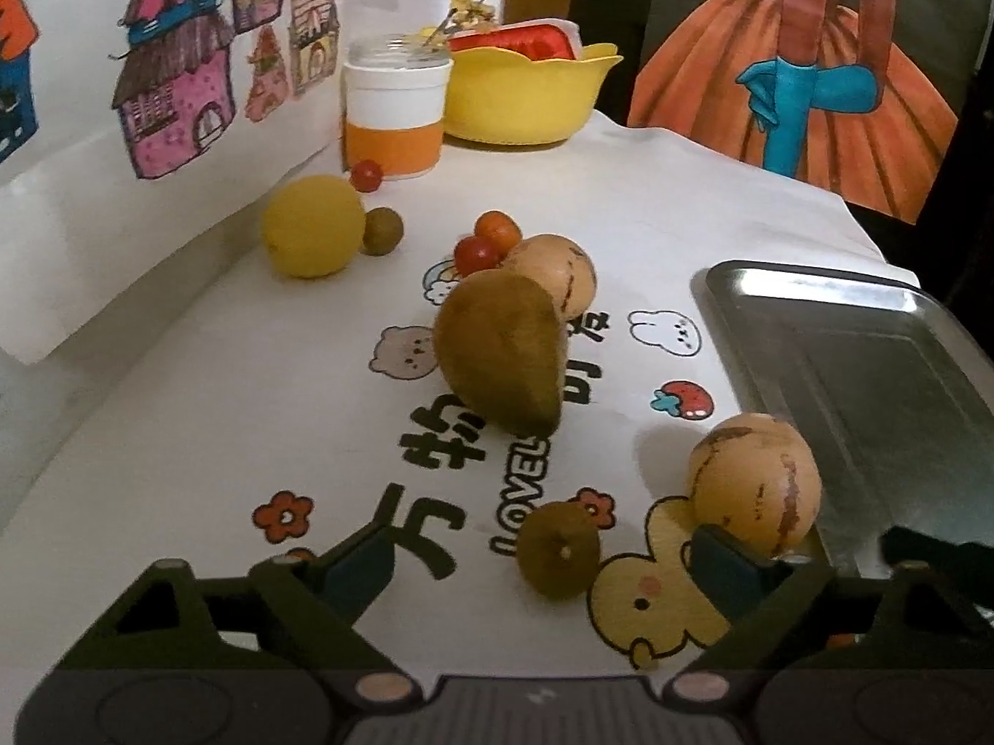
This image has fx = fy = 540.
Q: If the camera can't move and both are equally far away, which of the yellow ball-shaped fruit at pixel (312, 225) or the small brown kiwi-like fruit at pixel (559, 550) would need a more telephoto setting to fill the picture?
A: the small brown kiwi-like fruit
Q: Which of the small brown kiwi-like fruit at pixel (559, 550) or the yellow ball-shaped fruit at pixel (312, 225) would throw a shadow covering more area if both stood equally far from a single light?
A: the yellow ball-shaped fruit
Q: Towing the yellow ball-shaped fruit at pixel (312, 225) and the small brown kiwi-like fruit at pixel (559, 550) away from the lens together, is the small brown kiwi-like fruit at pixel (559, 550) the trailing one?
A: yes
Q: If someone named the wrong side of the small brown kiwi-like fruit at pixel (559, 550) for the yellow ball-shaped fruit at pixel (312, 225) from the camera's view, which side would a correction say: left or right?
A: left
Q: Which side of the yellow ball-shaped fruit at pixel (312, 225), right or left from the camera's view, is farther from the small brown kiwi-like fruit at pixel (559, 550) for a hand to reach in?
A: left
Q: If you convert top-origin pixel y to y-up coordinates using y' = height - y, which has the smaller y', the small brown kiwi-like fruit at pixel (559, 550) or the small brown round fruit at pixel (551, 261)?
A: the small brown kiwi-like fruit
